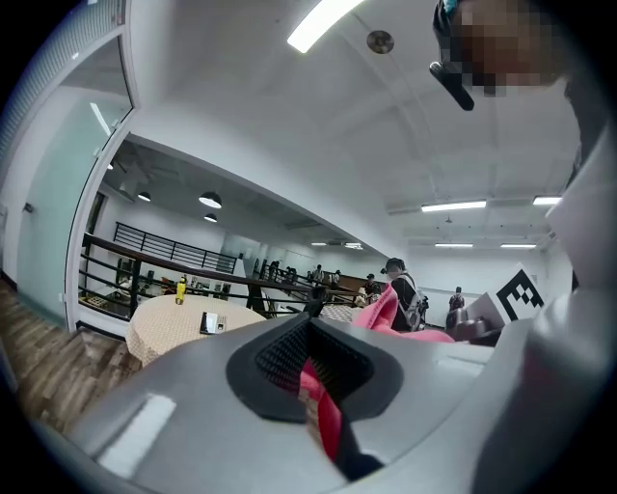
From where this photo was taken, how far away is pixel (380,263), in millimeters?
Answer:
6896 mm.
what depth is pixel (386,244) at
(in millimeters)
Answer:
4523 mm.
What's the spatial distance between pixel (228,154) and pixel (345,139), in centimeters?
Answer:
233.1 cm.
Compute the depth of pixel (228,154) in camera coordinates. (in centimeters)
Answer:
162.8 cm.
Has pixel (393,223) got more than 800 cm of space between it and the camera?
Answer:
No.
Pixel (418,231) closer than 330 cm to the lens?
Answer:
No.
